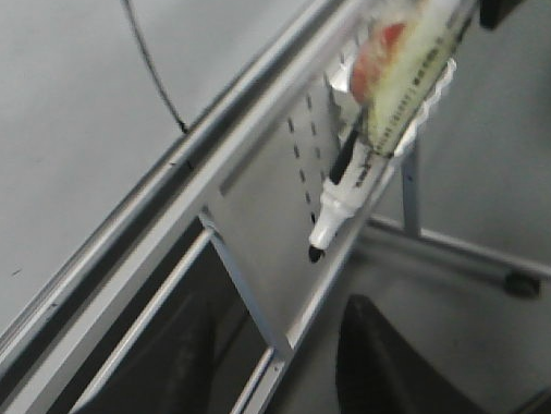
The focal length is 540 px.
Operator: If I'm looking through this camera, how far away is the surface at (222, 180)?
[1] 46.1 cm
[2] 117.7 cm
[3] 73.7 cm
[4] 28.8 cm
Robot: 1
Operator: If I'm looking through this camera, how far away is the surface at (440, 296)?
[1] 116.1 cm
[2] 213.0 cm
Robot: 1
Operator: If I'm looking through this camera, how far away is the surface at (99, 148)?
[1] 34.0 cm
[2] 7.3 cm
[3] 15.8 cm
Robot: 1
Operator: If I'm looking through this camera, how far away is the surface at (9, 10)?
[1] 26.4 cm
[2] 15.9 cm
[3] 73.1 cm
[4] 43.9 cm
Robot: 1
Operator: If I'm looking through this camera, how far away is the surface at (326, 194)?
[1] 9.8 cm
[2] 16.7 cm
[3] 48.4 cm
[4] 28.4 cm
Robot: 2
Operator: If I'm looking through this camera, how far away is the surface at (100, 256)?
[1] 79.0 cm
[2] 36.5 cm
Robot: 2
